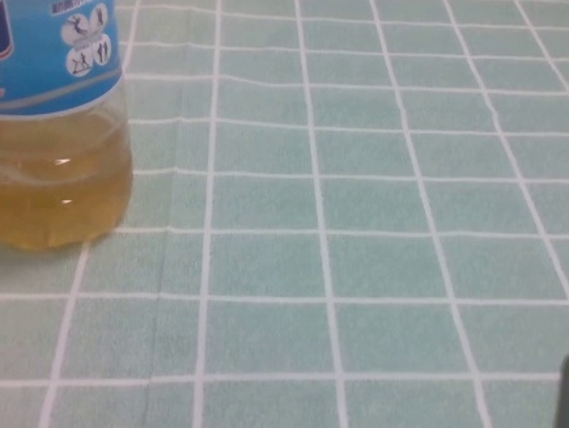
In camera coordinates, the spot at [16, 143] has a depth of 241 mm.
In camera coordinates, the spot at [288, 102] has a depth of 351 mm.
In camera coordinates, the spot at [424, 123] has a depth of 342 mm.
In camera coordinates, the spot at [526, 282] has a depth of 262 mm.
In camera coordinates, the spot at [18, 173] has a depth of 247 mm.
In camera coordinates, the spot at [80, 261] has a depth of 262 mm.
